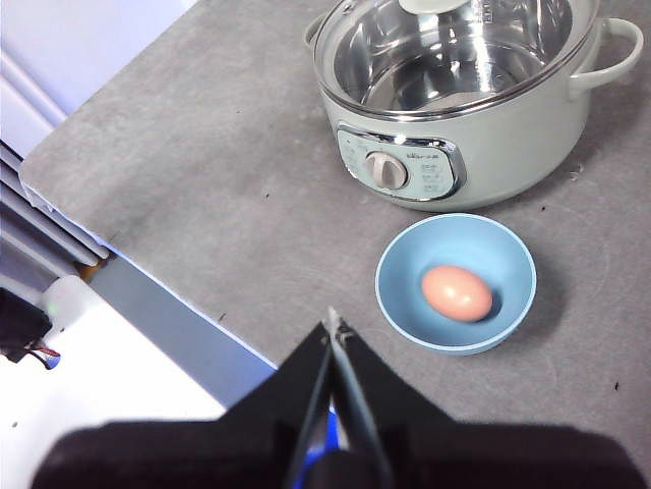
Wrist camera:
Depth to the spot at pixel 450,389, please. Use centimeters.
36.5 centimeters.
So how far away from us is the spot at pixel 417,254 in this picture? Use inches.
15.9 inches.
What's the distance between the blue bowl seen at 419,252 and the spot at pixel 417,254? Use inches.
0.1 inches.
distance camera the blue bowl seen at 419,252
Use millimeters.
404 millimeters.
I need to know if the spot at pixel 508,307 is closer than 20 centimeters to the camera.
No.
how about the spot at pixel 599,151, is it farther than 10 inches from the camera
Yes.
